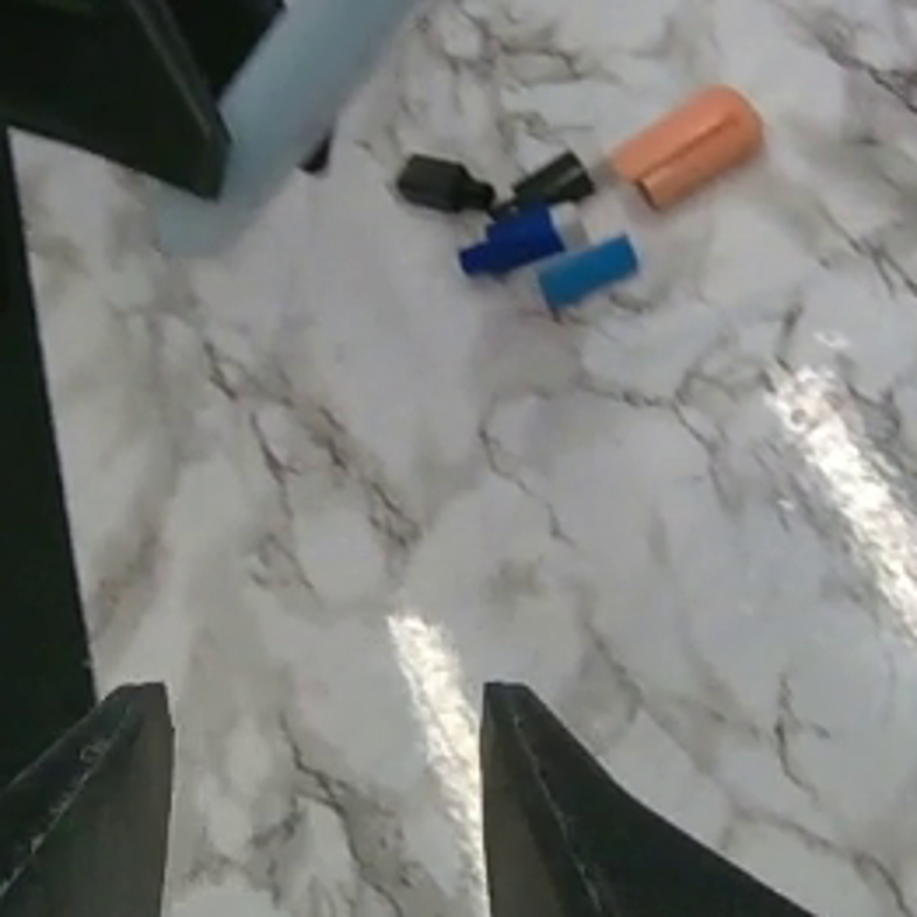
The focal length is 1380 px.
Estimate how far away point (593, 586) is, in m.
0.382
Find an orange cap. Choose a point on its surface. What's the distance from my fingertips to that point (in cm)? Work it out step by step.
Where the fingertips would meet: pixel (324, 721), depth: about 14.9 cm
Orange cap: pixel (708, 131), depth: about 41.2 cm
Ahead = object depth - fingertip depth = 41.2 - 14.9 = 26.3 cm
Right of the fingertips: about 10.5 cm
Down from the fingertips: about -14.2 cm
Total distance = sqrt(ahead^2 + right^2 + down^2) = sqrt(26.3^2 + 10.5^2 + (-14.2)^2) = 31.7 cm
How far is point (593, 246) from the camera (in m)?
0.420
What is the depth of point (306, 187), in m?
0.503
